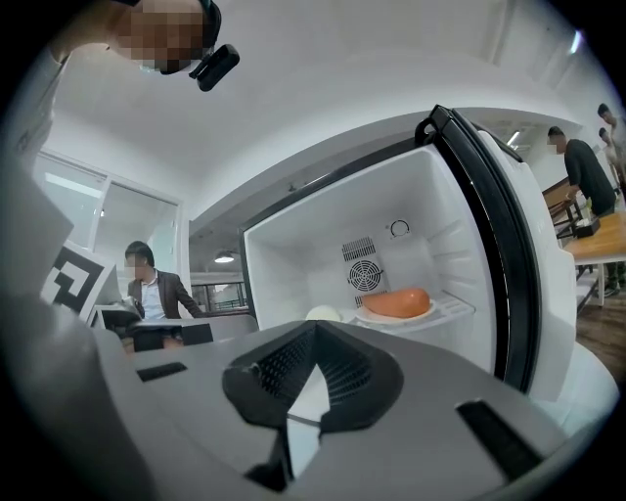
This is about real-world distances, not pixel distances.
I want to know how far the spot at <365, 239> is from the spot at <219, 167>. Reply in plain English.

Around 82.8 inches.

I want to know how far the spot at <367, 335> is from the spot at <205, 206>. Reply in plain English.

Around 80.5 inches.

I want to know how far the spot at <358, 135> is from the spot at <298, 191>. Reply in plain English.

Around 47.8 inches.

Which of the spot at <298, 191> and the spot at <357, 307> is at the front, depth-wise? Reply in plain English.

The spot at <298, 191>.

